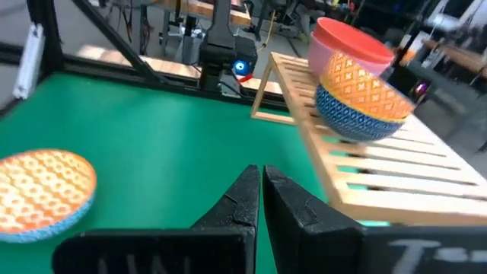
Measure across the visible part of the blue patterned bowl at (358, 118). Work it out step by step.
Real size ≈ 9.3 cm
Edges: (315, 104), (387, 136)
Size in pixels = sqrt((387 - 315)^2 + (136 - 104)^2) = 79 px
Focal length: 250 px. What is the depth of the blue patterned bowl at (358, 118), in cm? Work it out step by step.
Distance = focal length * real size / size in pixels = 250 * 9.3 / 79 = 29.4 cm
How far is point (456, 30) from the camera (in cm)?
310.3
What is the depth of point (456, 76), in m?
2.785
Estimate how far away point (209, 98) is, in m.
0.651
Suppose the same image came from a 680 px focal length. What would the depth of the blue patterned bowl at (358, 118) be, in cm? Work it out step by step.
Distance = focal length * real size / size in pixels = 680 * 9.3 / 79 = 80.1 cm
